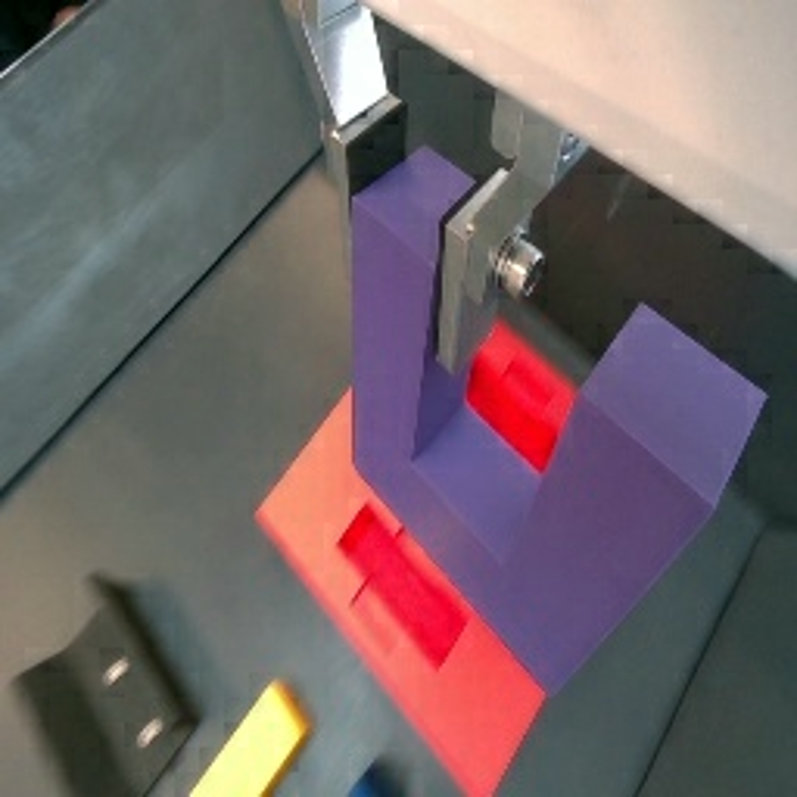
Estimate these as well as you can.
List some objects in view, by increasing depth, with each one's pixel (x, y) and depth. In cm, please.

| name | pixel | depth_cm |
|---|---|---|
| red rectangular board | [452, 680] | 34.3 |
| yellow block | [269, 739] | 35.5 |
| black metal bracket | [110, 711] | 39.7 |
| red rectangular board | [512, 384] | 41.9 |

